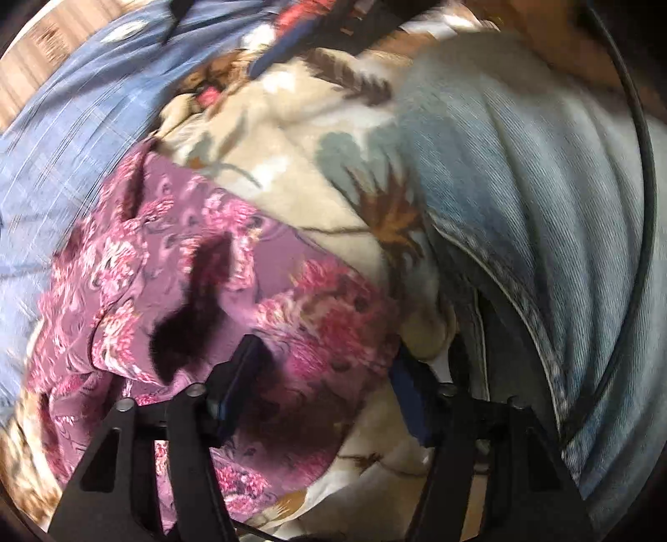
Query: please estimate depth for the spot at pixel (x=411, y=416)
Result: 2.8 inches
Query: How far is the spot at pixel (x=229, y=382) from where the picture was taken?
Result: 3.0 inches
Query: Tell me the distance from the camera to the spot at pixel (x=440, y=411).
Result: 2.6 inches
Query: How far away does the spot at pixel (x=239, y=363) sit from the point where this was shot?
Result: 3.3 inches
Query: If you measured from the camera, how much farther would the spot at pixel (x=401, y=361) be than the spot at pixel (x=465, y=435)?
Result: 1.6 inches
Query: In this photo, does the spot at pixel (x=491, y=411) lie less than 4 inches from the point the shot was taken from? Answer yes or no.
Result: yes
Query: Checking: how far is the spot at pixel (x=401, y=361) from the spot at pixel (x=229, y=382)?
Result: 2.5 inches
